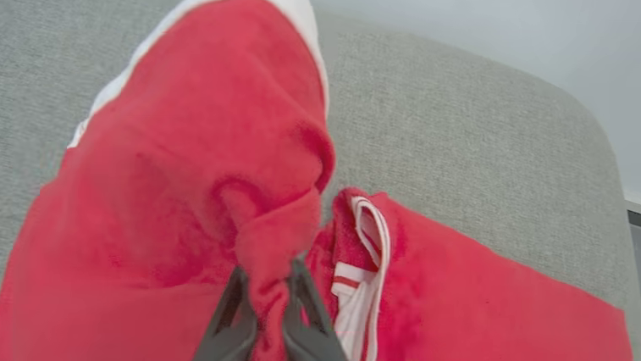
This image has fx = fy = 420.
Q: What's the z-distance of point [455, 191] from the camera? Measure in centimetres. Reply in plain English.
A: Relative to the camera, point [455, 191] sits at a depth of 27.3 cm.
Q: What's the camera's distance to point [91, 262]? Measure in centimetres. Reply in plain English.
A: The camera sees point [91, 262] at a depth of 11.9 cm.
Q: Depth estimate for point [497, 132], please. Measure in centimetres. Reply in plain English.
A: The estimated depth of point [497, 132] from the camera is 31.7 cm.
Q: Give me the depth of point [349, 267]. Measure in centimetres. Reply in plain English.
A: The estimated depth of point [349, 267] from the camera is 19.9 cm.
Q: Any idea how far point [90, 57] is from point [497, 132]? Measure in centimetres. Reply in plain English.
A: Between point [90, 57] and point [497, 132], the distance is 27.2 cm.
Q: If I'm looking through this camera, how far away is point [342, 297]? Measure in centimetres. Reply in plain English.
A: Relative to the camera, point [342, 297] sits at a depth of 19.4 cm.
Q: Estimate the camera's range to point [90, 57]. Measure in centimetres. Reply in plain English.
A: The camera sees point [90, 57] at a depth of 24.3 cm.
Q: how far away is point [510, 242] from the camera in this shot
Measure in centimetres. Reply in plain English.
A: The camera's distance to point [510, 242] comes out to 26.6 cm.
